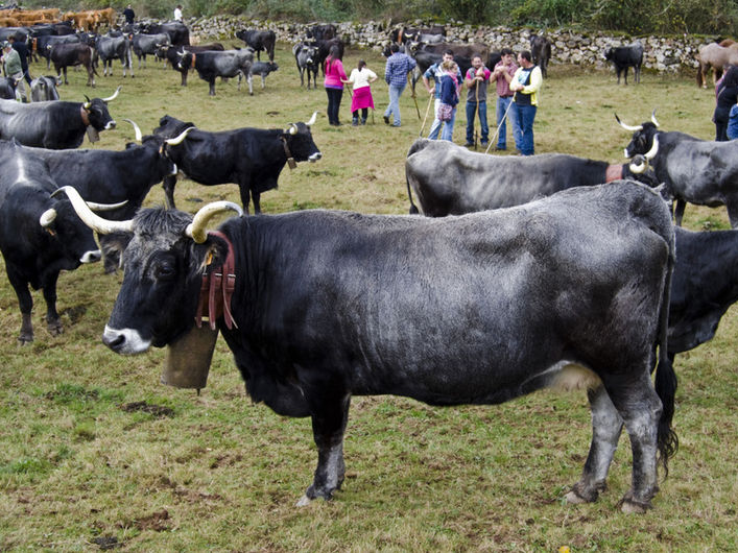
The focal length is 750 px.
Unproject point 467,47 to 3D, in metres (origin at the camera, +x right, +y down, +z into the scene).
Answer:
(3.17, -7.40, 24.33)

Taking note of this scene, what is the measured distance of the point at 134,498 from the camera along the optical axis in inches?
197

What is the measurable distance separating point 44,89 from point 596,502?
17.1m

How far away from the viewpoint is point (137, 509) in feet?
16.0

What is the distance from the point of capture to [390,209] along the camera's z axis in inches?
464

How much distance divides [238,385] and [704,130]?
44.2ft

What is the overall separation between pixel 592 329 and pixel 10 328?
21.7ft

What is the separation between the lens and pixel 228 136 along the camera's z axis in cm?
1188

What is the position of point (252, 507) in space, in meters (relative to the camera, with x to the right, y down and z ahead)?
(-0.76, 1.49, 4.88)

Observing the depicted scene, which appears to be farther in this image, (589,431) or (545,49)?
(545,49)

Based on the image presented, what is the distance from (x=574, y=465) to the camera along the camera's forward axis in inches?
209

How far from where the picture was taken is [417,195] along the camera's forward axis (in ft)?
31.8

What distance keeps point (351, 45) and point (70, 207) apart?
23795 millimetres

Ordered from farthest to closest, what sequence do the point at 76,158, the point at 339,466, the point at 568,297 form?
1. the point at 76,158
2. the point at 339,466
3. the point at 568,297

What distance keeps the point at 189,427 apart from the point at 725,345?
5173 millimetres

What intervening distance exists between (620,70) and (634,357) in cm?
2080

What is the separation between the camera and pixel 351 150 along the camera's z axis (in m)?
15.6

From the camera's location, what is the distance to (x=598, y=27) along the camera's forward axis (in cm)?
2716

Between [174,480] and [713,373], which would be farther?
[713,373]

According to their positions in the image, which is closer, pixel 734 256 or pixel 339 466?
pixel 339 466

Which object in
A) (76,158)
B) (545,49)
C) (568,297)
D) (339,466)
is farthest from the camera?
(545,49)

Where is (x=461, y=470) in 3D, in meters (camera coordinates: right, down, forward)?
(0.66, 1.37, 5.33)

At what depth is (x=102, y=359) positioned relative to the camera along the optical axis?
751 cm
